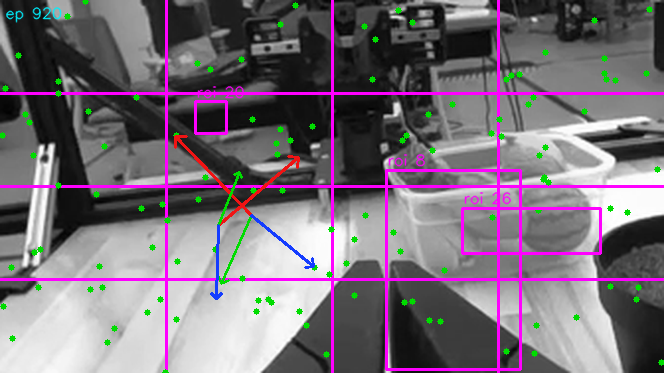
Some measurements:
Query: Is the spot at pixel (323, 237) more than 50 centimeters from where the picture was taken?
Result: yep
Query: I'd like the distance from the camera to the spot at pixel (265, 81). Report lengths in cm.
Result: 121.4 centimeters, roughly.
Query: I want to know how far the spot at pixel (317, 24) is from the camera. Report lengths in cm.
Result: Its depth is about 56.9 centimeters.
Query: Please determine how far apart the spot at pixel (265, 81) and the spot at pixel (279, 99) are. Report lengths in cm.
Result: Best guess: 10.6 centimeters.
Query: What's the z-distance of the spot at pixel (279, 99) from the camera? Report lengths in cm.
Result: Estimated at 112.5 centimeters.
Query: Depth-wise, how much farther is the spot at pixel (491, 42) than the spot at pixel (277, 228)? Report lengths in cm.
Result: 41.6 centimeters more distance.
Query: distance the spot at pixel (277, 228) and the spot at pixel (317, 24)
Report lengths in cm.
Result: Straight line: 22.9 centimeters.
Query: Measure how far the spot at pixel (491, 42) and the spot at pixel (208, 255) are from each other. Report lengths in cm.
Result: ~68.8 centimeters
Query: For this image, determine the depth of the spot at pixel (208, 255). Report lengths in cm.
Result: The spot at pixel (208, 255) sits about 64.6 centimeters away.
